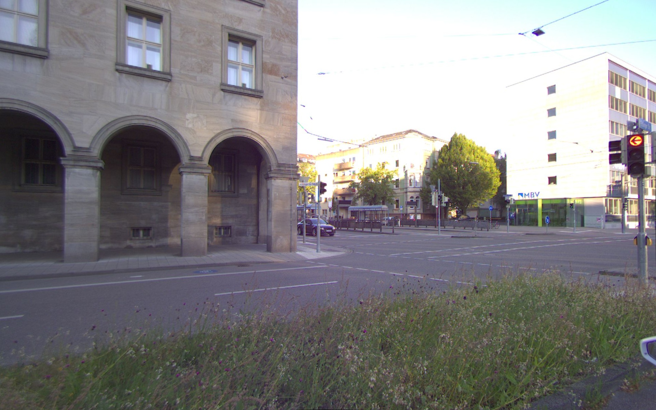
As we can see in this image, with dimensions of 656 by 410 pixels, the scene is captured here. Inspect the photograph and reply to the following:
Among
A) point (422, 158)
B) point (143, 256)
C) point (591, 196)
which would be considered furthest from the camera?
point (422, 158)

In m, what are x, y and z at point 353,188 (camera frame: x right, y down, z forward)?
(4.96, -4.06, 73.28)

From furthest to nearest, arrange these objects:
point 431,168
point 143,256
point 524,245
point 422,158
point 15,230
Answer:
point 422,158, point 431,168, point 524,245, point 15,230, point 143,256

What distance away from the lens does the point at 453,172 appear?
177 feet

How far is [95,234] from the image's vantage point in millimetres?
14272

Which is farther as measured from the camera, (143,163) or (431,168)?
(431,168)

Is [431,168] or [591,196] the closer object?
[591,196]

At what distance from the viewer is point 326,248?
16140 millimetres

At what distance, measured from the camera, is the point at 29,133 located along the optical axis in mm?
13429

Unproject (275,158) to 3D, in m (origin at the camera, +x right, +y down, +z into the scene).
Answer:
(-2.43, -2.08, 14.88)

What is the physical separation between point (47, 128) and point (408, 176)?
57841mm

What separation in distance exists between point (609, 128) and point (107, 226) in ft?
195

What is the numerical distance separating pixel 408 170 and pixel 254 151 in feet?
164

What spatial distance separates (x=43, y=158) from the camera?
13.7 meters

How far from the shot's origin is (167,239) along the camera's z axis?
1578cm

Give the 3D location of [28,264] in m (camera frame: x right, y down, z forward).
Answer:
(-9.28, 1.67, 10.33)

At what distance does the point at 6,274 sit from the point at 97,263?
2.10 meters

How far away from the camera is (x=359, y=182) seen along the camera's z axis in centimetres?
7235

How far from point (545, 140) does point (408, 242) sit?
43.8 metres

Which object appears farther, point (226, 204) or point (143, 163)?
point (226, 204)

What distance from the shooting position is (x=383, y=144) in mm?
71547

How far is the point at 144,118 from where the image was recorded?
12291 millimetres

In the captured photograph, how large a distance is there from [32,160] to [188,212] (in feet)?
21.9
